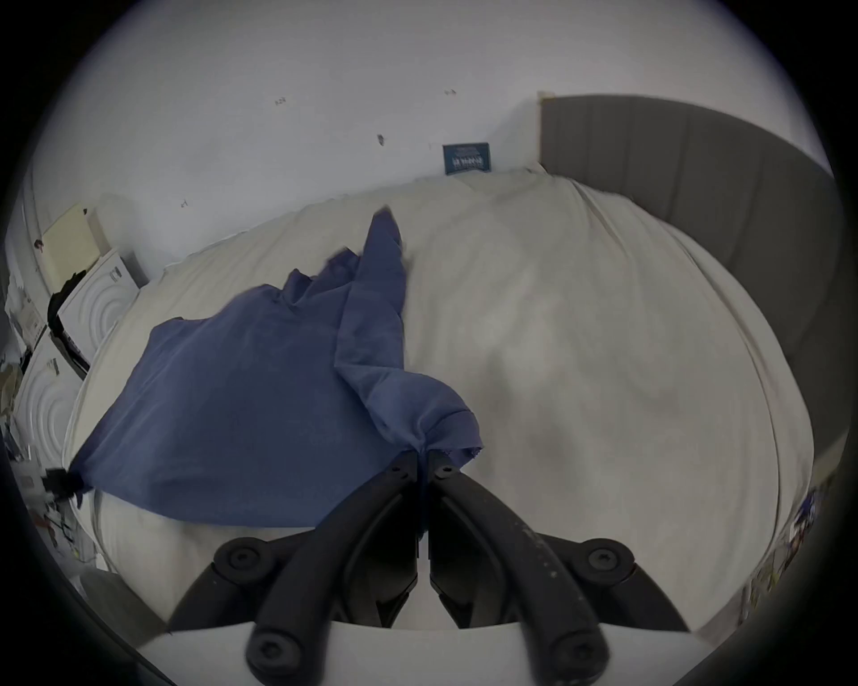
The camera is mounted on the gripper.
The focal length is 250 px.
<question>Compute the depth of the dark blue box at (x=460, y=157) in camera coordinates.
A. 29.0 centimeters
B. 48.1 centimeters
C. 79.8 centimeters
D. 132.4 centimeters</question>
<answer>C. 79.8 centimeters</answer>
